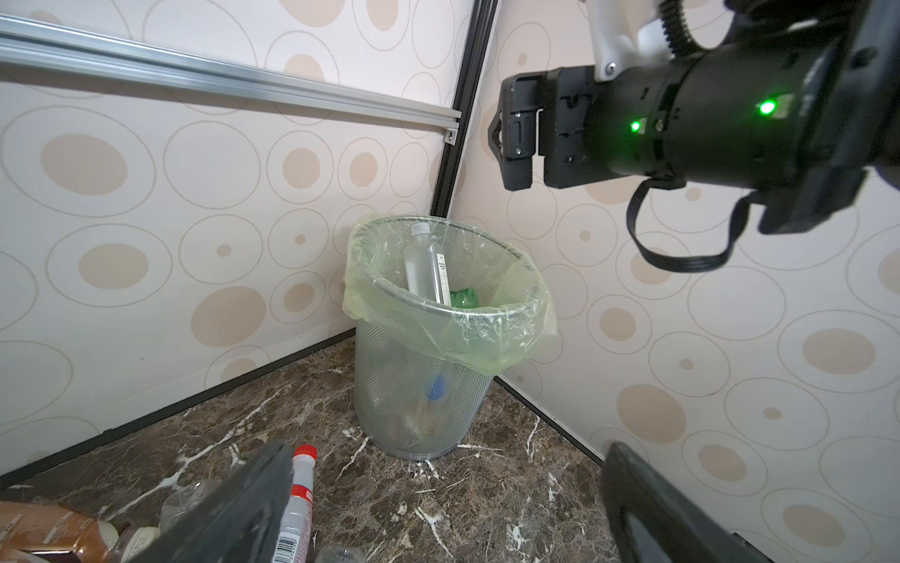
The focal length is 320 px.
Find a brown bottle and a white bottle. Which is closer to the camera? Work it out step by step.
Brown bottle: pixel (76, 536), depth ~ 29.9 cm
White bottle: pixel (423, 254), depth ~ 50.8 cm
Depths: 29.9 < 50.8
Answer: brown bottle
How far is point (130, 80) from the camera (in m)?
0.291
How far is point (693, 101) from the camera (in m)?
0.136
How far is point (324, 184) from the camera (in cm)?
52.2
